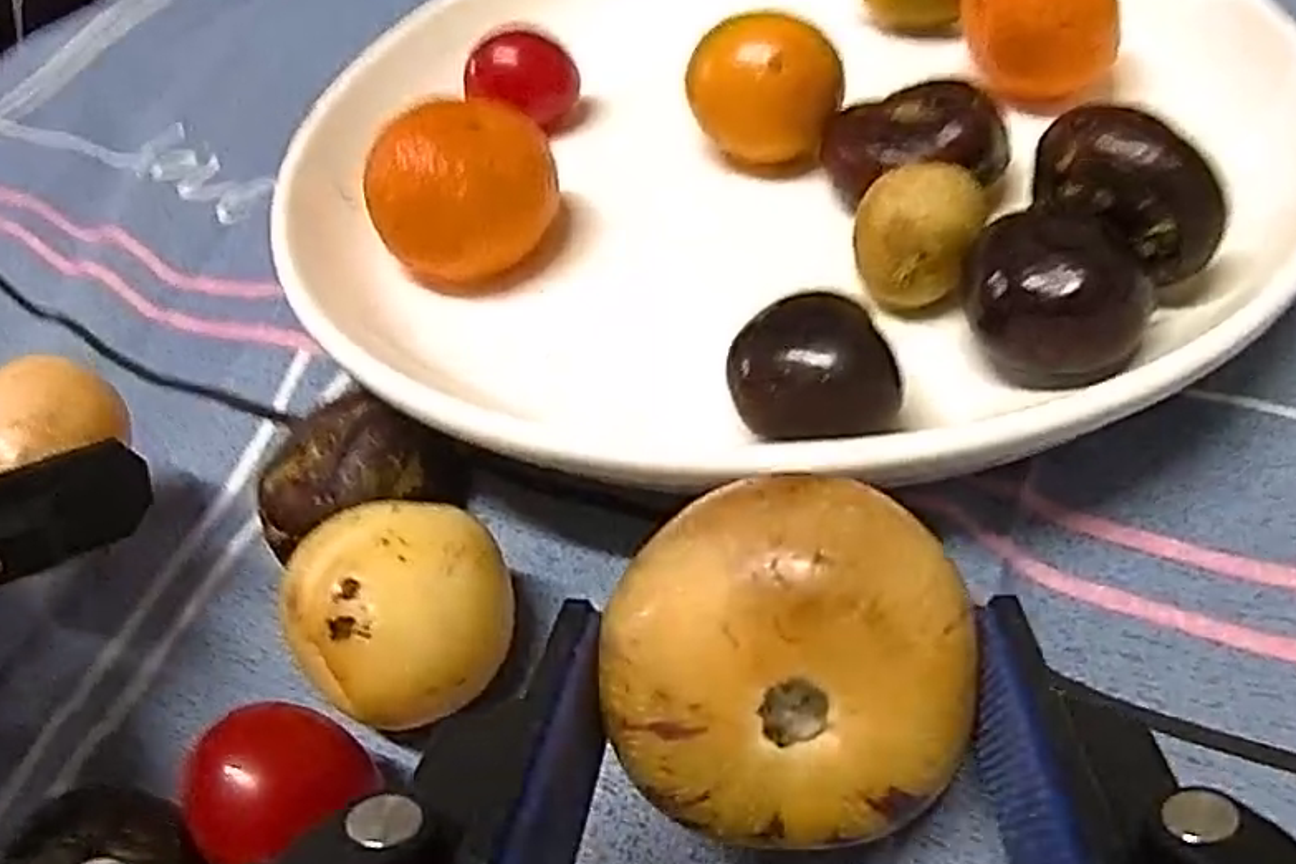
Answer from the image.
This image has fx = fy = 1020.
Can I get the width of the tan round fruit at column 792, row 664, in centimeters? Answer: 4.2 centimeters
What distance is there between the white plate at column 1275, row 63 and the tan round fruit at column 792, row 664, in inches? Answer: 8.0 inches
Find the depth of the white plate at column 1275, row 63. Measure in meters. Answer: 0.226 meters
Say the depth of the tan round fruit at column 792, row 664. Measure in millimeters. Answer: 102 millimeters
